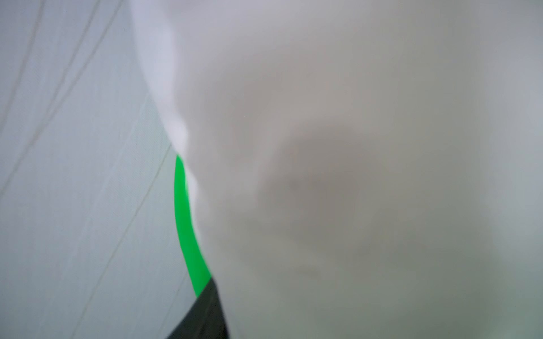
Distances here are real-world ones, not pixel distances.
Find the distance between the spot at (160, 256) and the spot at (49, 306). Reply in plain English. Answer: The distance of the spot at (160, 256) from the spot at (49, 306) is about 10.5 cm.
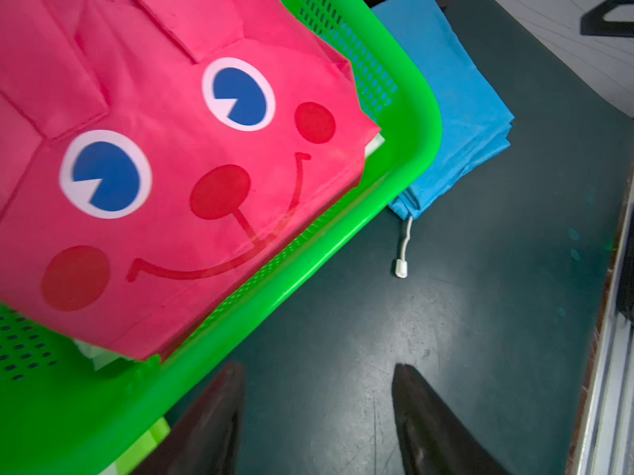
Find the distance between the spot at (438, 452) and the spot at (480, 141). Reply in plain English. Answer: The distance of the spot at (438, 452) from the spot at (480, 141) is about 35.7 cm.
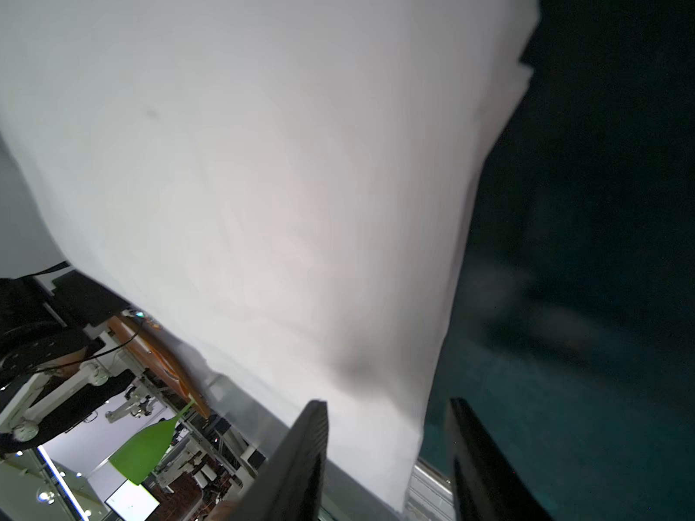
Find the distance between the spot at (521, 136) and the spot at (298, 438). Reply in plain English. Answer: The distance of the spot at (521, 136) from the spot at (298, 438) is about 9.0 cm.
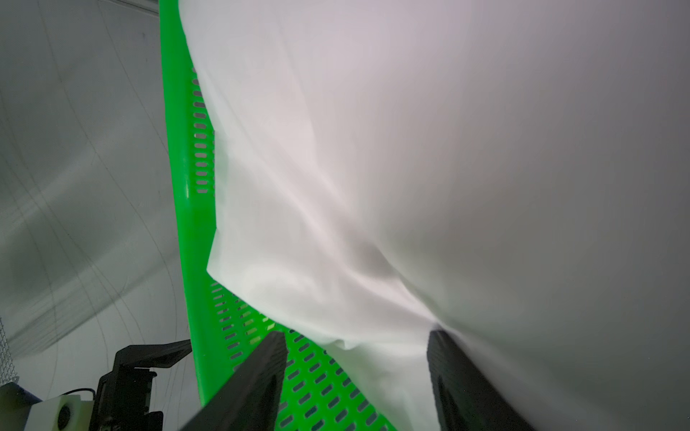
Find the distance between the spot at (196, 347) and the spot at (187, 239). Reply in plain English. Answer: The distance of the spot at (196, 347) from the spot at (187, 239) is about 7.6 cm.
